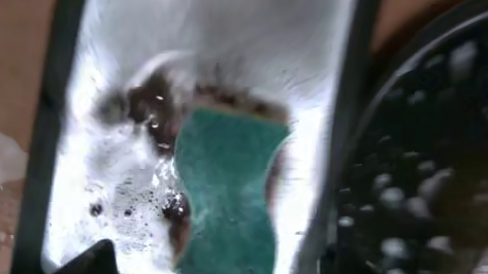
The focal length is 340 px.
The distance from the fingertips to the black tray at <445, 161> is 221 millimetres.
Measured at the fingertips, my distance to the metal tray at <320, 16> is 186 millimetres.
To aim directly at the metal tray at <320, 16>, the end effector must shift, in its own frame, up.
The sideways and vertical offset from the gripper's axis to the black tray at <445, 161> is 164 millimetres to the right and 47 millimetres down.
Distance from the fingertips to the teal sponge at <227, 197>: 126 millimetres.
